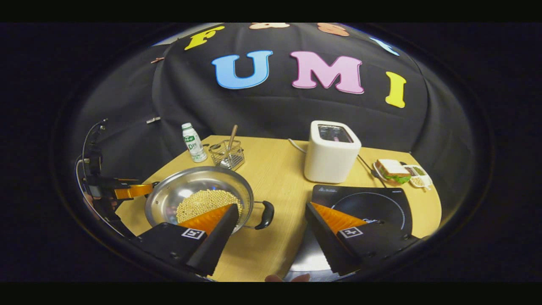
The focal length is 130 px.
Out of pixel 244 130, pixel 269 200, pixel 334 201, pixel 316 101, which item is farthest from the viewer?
pixel 244 130

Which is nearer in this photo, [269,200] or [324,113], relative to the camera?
[269,200]

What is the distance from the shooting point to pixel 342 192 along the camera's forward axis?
249 mm

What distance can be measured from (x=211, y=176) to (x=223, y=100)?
61.9 centimetres

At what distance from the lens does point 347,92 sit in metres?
0.46

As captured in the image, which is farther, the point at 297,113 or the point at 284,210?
the point at 297,113

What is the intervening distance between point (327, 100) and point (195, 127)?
33.03 inches

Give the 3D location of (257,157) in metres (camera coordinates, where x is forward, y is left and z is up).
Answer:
(0.501, 0.053, 0.022)

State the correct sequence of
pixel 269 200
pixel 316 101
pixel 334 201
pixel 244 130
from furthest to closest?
1. pixel 244 130
2. pixel 316 101
3. pixel 269 200
4. pixel 334 201

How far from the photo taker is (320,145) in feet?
0.86

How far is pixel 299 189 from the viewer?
0.34m

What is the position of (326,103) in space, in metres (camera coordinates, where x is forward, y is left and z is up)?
(0.531, -0.276, 0.340)

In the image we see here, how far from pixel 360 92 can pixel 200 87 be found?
36.46 inches

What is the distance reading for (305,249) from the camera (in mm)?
162

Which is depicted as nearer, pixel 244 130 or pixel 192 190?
pixel 192 190

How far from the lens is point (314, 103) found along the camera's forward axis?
0.55 m

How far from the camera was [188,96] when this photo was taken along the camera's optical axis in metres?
0.56

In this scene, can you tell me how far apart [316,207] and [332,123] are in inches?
14.10

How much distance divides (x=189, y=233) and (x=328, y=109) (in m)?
0.70

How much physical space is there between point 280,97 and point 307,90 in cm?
14.8

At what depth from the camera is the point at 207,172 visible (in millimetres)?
316

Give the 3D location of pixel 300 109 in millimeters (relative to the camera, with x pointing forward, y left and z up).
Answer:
(596, -150, 308)

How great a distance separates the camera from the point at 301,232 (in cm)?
22.5
